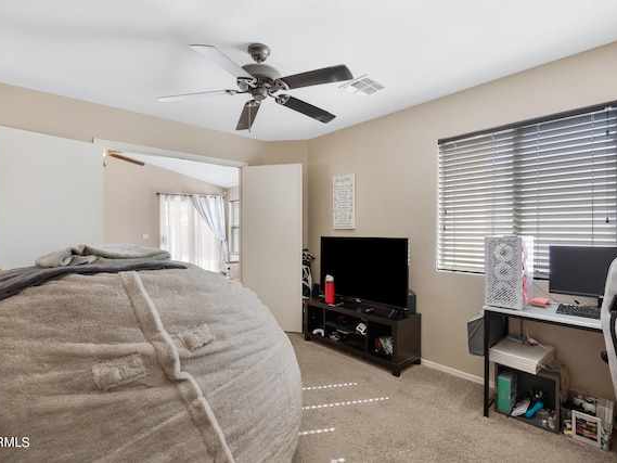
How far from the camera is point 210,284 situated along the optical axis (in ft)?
4.30

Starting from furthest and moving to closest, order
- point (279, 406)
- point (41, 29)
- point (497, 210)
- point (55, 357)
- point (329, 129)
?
point (329, 129), point (497, 210), point (41, 29), point (279, 406), point (55, 357)

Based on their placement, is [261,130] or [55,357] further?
[261,130]

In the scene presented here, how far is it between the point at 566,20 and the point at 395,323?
233 centimetres

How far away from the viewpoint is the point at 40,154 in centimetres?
254

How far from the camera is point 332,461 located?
1.68m

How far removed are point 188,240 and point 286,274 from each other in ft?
13.0

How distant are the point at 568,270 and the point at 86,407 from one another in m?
2.62

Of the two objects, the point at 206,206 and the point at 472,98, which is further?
the point at 206,206

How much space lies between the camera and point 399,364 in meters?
2.70

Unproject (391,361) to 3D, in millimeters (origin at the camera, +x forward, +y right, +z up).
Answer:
(2738, 737, -1155)

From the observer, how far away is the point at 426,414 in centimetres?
213

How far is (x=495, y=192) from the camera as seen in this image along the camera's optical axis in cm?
258

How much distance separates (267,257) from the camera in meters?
3.86

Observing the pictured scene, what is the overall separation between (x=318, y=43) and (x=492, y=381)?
9.35 ft

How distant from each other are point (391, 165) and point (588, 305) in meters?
1.89

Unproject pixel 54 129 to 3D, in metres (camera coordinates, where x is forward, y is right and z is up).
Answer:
(2.71, -2.30, 0.92)

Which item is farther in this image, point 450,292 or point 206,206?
point 206,206

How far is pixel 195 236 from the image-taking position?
6.97m

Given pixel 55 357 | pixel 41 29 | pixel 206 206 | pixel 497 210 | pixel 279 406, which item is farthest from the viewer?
pixel 206 206

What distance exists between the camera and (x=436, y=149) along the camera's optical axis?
9.36 ft

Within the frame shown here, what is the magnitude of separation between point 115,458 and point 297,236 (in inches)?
119

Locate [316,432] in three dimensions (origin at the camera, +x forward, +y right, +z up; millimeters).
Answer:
(1919, 45, -1257)
